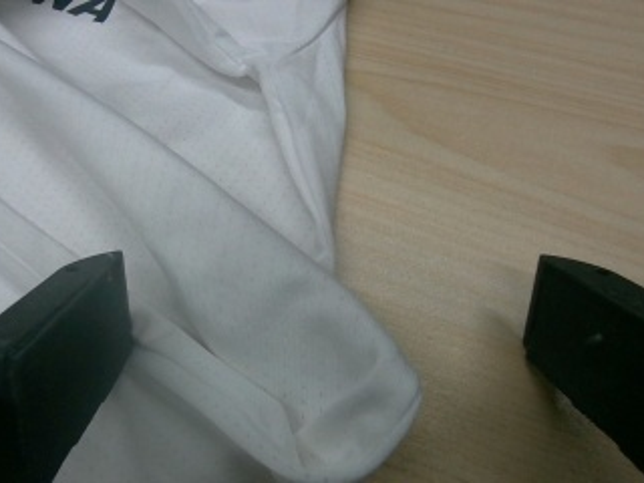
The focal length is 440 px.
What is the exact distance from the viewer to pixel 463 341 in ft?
0.352

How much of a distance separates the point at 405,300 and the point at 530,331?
28 mm

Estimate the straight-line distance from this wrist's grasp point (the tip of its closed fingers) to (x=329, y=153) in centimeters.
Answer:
3.6

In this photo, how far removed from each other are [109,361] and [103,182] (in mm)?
44

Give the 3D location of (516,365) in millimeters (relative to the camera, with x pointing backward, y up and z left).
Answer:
(-106, -29, -45)

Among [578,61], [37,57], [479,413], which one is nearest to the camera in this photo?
[479,413]

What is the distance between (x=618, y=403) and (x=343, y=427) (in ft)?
0.149

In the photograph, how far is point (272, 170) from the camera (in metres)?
0.107

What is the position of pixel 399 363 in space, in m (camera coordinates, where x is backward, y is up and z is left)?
(-0.086, -0.024, -0.015)

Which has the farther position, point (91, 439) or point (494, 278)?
point (494, 278)

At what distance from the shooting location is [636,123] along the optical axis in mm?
143

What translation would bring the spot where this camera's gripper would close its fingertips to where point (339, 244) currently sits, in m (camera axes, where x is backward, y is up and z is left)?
(-0.004, 0.008, -0.005)

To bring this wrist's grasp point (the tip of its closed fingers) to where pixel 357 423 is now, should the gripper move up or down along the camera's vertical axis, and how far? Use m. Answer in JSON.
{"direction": "down", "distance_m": 0.026}

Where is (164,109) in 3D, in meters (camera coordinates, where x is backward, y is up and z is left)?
(-0.116, 0.036, 0.043)

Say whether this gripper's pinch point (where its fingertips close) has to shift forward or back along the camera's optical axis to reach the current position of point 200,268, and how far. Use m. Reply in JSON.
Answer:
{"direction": "back", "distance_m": 0.021}

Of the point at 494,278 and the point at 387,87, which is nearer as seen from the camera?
the point at 494,278

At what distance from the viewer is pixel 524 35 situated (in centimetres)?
15.9

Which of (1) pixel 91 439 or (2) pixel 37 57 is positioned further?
(2) pixel 37 57

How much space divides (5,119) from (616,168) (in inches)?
6.80

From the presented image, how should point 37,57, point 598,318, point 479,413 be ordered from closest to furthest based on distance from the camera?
1. point 598,318
2. point 479,413
3. point 37,57

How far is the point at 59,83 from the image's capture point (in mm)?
105

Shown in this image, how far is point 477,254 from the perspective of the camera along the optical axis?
11.8 centimetres

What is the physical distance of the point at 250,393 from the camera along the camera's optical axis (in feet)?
0.275

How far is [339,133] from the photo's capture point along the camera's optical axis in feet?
0.428

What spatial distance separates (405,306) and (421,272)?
0.011 metres

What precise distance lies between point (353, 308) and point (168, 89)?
8.2cm

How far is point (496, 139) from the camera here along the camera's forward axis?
136mm
